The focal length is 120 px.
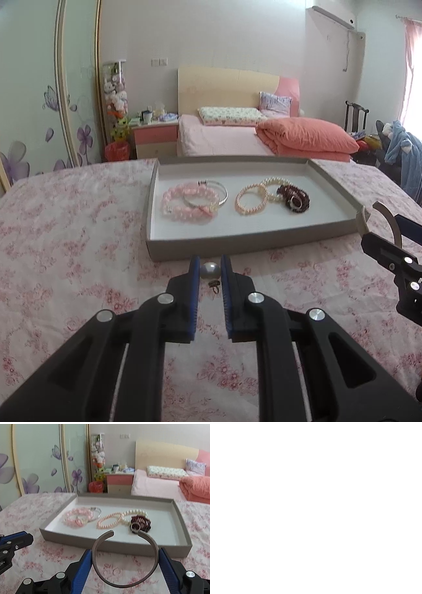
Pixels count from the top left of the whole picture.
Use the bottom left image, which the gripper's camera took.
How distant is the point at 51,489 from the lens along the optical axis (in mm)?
1413

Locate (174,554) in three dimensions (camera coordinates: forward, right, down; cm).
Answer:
(18.7, 12.4, 8.2)

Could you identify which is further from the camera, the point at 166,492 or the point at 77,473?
the point at 77,473

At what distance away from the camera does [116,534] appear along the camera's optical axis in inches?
10.74

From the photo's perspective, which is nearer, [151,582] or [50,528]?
[151,582]

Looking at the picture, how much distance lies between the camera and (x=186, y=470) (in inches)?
68.35

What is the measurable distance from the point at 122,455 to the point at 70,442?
38.88 inches

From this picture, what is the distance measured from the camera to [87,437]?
6.778 ft

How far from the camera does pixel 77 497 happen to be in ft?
1.413

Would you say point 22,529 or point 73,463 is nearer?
point 22,529

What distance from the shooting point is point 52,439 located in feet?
4.132

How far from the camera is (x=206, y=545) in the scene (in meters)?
0.200

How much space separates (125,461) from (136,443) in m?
0.404

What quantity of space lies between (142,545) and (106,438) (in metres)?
2.328

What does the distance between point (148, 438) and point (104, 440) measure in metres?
0.804

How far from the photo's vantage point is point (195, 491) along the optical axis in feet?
2.999

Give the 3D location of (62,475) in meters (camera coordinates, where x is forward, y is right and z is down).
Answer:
(1.599, -0.599, -0.467)
